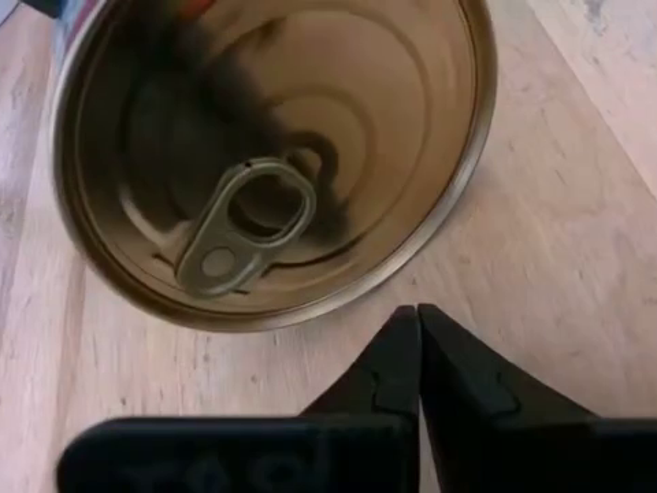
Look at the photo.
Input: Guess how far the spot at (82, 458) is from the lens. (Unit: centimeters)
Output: 3.8 centimeters
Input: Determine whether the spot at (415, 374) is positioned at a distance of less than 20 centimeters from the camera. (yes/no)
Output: yes
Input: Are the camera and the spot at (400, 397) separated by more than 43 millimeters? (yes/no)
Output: yes
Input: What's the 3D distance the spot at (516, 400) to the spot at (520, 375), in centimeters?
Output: 0.8 centimeters
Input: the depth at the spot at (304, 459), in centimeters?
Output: 3.6 centimeters
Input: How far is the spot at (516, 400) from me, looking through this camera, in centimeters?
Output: 5.9 centimeters
